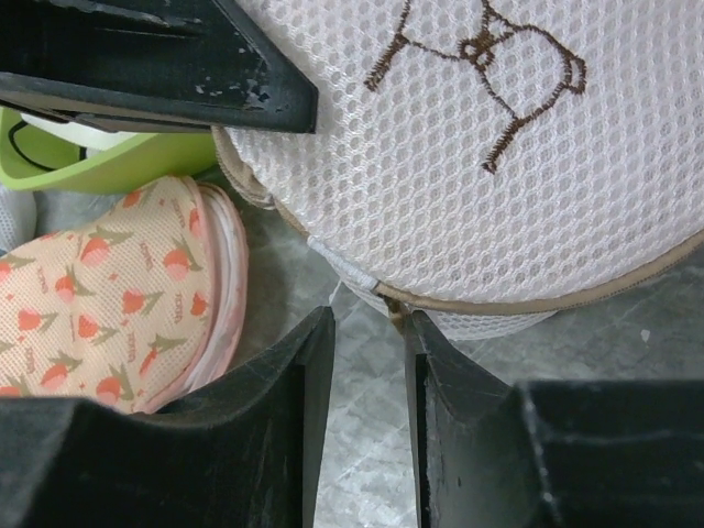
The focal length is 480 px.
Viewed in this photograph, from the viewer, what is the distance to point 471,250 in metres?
0.131

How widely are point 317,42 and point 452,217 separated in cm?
5.9

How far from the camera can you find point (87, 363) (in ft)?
1.183

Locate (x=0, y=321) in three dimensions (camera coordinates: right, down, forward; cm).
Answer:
(-28.7, 4.7, 41.0)

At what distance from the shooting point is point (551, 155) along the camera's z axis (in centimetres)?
12.4

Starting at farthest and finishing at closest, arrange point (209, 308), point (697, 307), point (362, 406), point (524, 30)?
point (209, 308)
point (362, 406)
point (697, 307)
point (524, 30)

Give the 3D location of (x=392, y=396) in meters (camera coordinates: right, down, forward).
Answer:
(0.022, 0.073, 0.261)

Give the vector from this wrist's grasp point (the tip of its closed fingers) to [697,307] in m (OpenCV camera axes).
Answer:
(0.145, 0.001, 0.046)

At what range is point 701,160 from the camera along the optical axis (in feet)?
0.394

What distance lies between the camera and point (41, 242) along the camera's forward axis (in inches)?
16.38

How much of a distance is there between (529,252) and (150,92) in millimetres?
111

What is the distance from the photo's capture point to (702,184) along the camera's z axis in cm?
12.1

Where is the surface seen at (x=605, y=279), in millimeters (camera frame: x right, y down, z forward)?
(71, 5, 129)

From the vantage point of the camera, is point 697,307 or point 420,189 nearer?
point 420,189

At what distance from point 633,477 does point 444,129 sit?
0.109 m

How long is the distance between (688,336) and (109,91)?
9.10 inches

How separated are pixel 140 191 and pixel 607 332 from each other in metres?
0.321

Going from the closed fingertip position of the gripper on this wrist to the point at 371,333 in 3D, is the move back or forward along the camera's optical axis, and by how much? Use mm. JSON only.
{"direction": "forward", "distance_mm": 127}

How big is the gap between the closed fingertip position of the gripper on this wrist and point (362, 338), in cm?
13.1

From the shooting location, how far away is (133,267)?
360 millimetres

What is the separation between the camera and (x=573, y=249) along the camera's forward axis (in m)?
0.128

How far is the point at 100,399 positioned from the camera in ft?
1.120

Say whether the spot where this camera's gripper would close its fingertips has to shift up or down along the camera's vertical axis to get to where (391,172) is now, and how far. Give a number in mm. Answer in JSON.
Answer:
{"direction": "up", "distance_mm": 43}

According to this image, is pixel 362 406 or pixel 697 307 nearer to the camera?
pixel 697 307

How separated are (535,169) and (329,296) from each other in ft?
0.618

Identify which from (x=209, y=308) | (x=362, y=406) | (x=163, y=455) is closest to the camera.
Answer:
(x=163, y=455)

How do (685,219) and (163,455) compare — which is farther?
(685,219)
